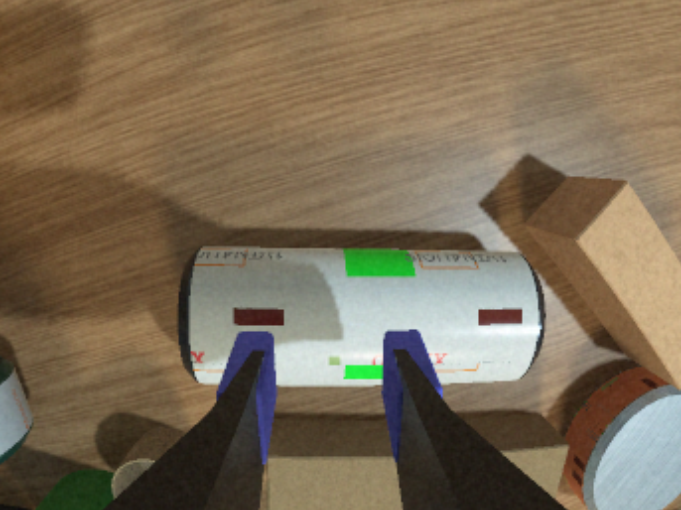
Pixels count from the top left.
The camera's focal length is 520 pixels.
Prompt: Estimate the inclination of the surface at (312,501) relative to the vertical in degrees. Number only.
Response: 90

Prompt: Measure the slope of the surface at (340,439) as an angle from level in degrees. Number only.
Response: 90

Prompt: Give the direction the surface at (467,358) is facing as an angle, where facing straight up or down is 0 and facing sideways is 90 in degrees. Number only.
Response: 19

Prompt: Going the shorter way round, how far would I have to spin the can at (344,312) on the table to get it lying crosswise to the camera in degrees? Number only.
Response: 2

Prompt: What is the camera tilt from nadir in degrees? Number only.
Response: 11

